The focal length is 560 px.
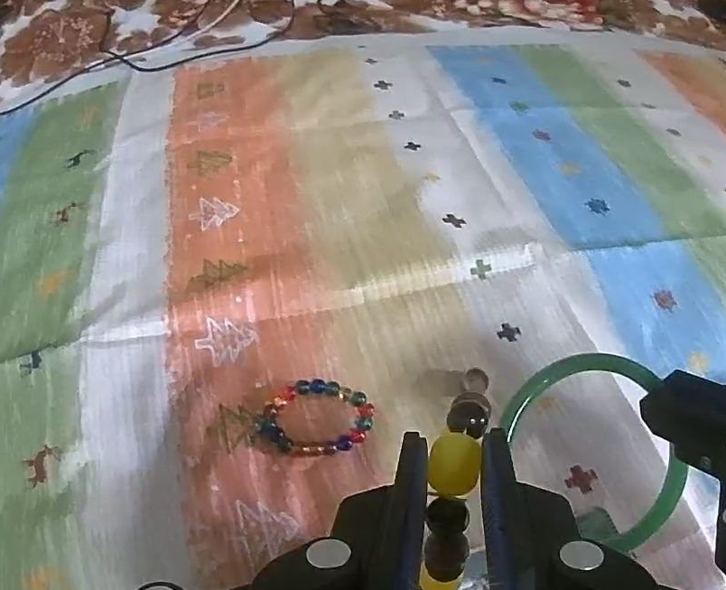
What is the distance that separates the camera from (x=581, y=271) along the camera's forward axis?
408 mm

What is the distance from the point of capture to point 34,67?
2.115ft

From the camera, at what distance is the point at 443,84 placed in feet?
1.972

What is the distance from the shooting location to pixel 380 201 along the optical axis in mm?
464

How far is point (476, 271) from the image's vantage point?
41.1 cm

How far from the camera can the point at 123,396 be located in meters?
0.338

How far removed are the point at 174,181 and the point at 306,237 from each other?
147 millimetres

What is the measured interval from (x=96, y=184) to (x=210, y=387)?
260 mm

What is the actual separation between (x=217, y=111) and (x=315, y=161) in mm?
140

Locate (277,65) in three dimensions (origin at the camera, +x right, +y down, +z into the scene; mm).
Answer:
(-108, -270, 616)

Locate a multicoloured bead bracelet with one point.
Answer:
(318, 416)

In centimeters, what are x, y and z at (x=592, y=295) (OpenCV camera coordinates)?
(17.4, 0.0, 39.7)

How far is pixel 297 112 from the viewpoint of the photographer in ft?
1.807

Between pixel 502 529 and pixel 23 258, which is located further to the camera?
pixel 23 258

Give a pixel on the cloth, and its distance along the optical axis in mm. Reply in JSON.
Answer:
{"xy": [261, 225], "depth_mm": 447}

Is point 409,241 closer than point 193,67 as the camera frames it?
Yes

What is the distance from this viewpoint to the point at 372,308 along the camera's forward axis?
0.392 metres

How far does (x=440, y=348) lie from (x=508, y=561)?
0.978ft

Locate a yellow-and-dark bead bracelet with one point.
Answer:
(450, 497)

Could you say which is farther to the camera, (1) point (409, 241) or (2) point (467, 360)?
(1) point (409, 241)
